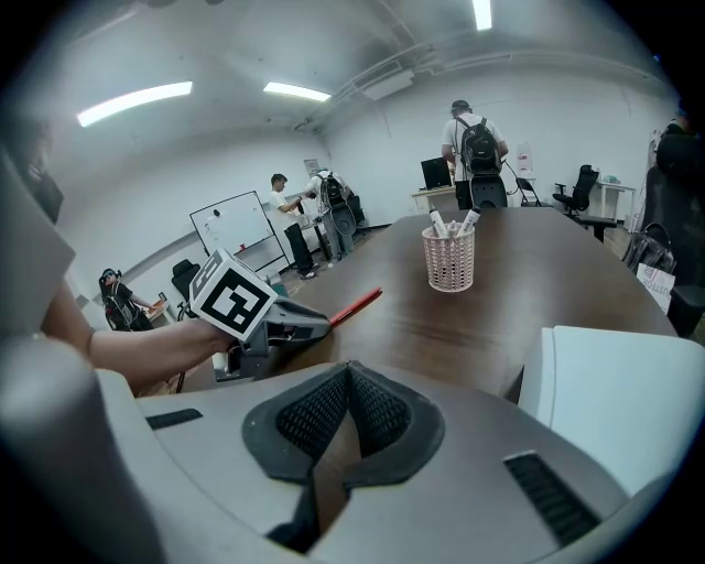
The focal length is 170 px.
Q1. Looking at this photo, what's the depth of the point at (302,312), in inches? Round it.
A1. about 11 in

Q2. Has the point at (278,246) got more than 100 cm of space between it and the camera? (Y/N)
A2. Y

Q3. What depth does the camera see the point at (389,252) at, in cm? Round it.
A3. about 51 cm

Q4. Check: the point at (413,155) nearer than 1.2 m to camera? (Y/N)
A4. N

